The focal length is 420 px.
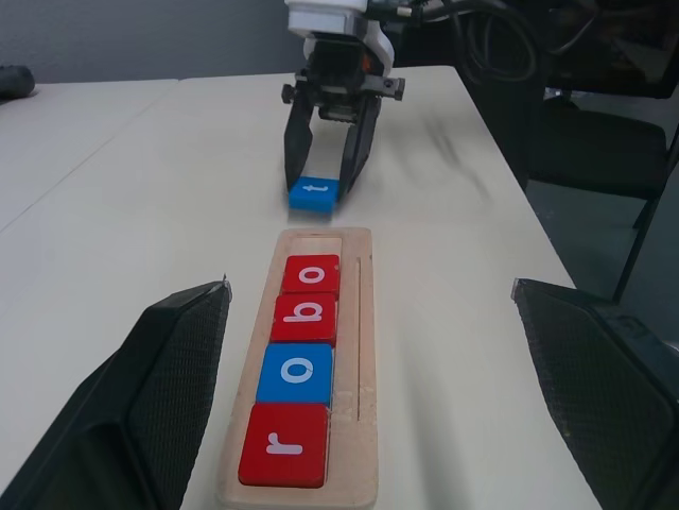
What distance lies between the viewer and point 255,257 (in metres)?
0.266

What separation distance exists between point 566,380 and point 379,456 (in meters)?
0.101

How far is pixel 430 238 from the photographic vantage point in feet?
0.891

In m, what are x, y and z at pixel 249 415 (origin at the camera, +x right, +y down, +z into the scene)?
(-0.036, 0.064, 0.167)

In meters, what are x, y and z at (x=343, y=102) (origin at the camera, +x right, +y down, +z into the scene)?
(0.003, -0.110, 0.298)

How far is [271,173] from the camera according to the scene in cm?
35.5

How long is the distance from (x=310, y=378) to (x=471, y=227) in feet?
0.520

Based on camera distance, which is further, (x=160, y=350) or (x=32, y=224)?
(x=32, y=224)

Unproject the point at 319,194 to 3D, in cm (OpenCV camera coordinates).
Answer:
(-1.3, -4.2, 29.0)

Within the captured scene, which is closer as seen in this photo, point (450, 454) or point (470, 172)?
point (450, 454)

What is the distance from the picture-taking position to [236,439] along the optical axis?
0.164 m

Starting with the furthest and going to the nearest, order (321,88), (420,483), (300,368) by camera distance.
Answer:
1. (321,88)
2. (300,368)
3. (420,483)

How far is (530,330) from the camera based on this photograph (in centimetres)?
9.6

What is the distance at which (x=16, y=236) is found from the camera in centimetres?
30.2

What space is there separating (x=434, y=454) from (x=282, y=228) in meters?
0.177

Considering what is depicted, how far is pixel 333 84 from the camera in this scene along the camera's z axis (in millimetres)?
276

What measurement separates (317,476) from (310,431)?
0.017 metres

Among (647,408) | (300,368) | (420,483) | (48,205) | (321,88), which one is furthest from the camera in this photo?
(48,205)

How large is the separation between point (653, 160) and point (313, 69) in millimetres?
1144

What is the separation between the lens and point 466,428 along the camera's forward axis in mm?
169

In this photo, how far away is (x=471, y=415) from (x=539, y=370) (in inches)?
3.61

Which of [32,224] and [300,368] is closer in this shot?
[300,368]

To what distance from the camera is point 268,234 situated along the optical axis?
28.4 centimetres
